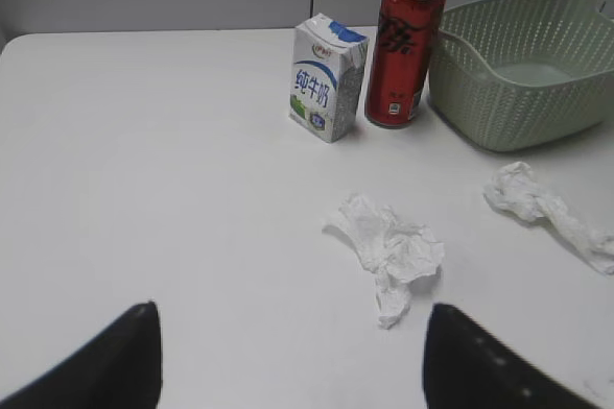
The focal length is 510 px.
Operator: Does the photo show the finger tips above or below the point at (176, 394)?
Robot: above
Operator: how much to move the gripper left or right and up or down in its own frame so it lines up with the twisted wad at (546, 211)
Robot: right: 22.6 centimeters, then down: 8.9 centimeters
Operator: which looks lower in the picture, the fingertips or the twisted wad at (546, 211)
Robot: the fingertips
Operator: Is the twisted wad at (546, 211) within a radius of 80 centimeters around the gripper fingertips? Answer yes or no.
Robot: yes
